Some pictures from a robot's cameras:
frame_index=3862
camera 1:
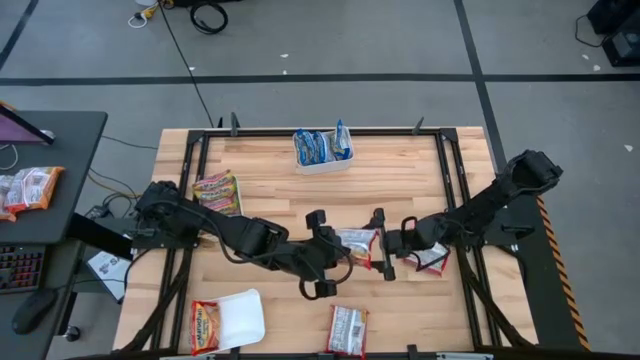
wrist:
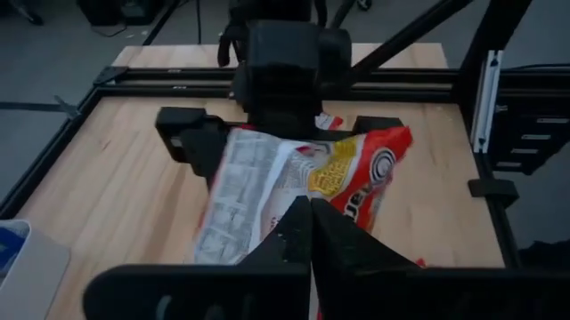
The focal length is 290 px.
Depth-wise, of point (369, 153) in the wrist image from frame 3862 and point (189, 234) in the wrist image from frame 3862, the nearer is point (369, 153) in the wrist image from frame 3862.
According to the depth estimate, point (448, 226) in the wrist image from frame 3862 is 39.0 cm from the camera.
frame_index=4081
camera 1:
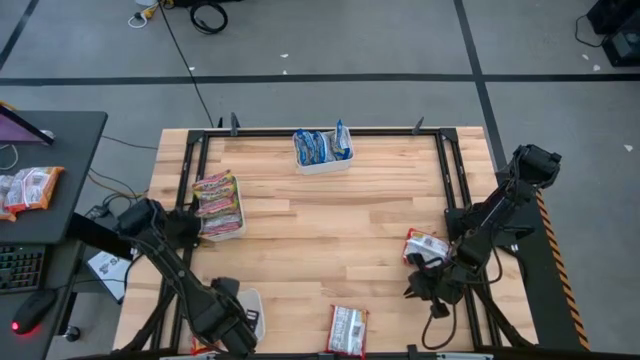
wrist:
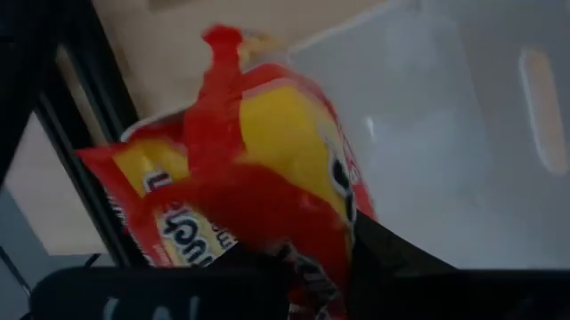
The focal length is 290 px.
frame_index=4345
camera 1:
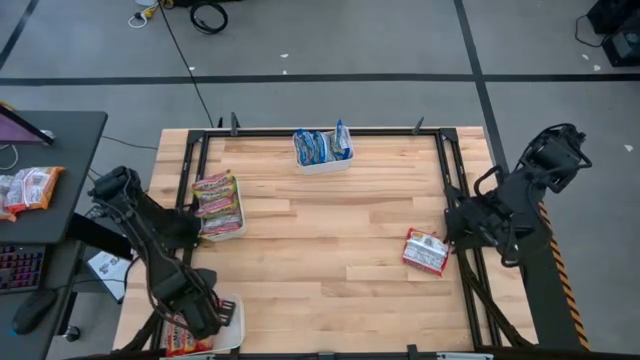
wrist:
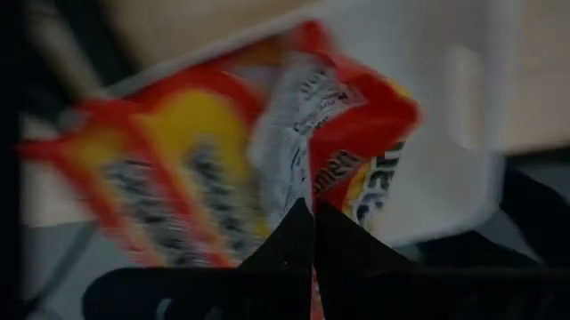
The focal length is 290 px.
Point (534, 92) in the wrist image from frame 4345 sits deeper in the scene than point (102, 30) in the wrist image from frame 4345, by 4.1 cm.
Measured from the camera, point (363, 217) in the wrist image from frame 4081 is 8.5 cm away.
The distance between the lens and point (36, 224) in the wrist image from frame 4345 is 29.5 cm.
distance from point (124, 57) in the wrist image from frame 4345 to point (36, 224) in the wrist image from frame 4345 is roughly 22.8 cm
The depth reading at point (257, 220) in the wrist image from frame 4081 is 6.2 cm.
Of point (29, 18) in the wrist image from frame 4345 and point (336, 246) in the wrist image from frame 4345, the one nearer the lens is point (336, 246) in the wrist image from frame 4345.
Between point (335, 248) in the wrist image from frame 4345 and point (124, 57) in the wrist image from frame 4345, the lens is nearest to point (335, 248) in the wrist image from frame 4345.
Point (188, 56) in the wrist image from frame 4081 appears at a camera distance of 21.2 cm.
